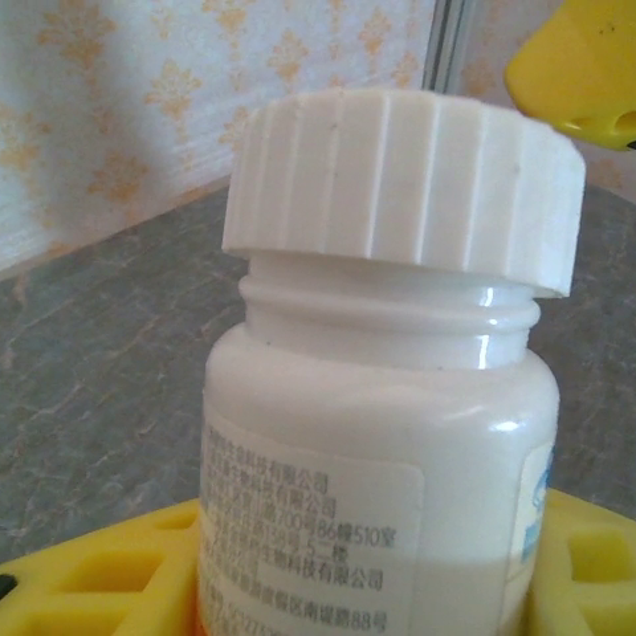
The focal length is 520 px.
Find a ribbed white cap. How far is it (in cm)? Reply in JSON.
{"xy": [410, 178], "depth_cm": 4.8}
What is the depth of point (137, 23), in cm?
41.6
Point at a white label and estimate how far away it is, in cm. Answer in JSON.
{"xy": [310, 539], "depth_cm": 5.3}
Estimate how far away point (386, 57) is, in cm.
66.9
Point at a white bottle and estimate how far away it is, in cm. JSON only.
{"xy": [380, 403], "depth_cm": 5.1}
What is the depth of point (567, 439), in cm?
36.0
